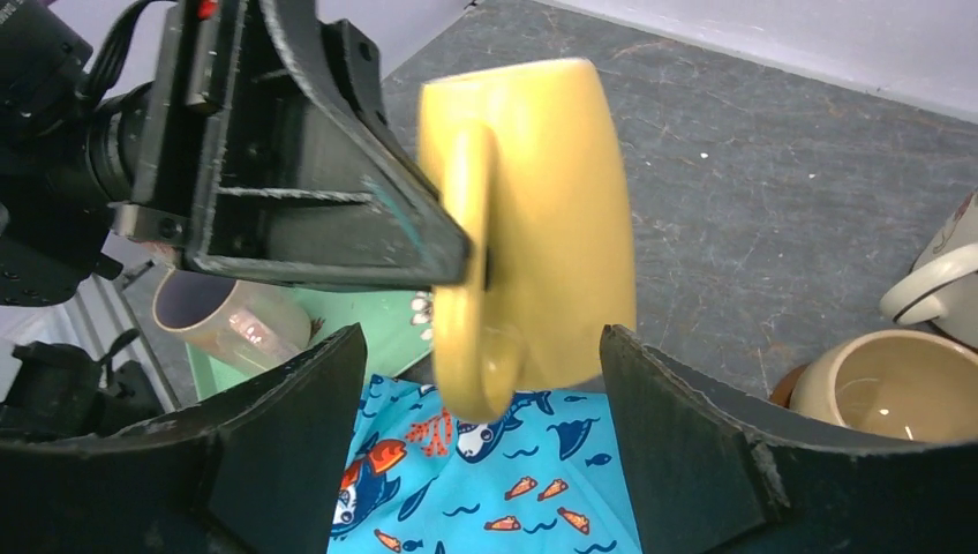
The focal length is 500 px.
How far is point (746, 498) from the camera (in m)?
0.066
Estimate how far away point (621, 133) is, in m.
0.554
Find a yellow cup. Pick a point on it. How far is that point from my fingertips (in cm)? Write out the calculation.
Where the fingertips would meet: at (481, 334), depth ≈ 15.0 cm
Yellow cup: at (518, 141), depth ≈ 14.4 cm
Forward = object depth − fingertip depth = 14.4 − 15.0 = -0.6 cm
Right of the fingertips ≈ 1.1 cm
Down from the fingertips ≈ -5.6 cm
Distance = √(forward² + right² + down²) = √((-0.6)² + 1.1² + (-5.6)²) = 5.7 cm
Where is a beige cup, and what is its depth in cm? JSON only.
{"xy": [235, 317], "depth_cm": 40.3}
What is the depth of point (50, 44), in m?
0.175
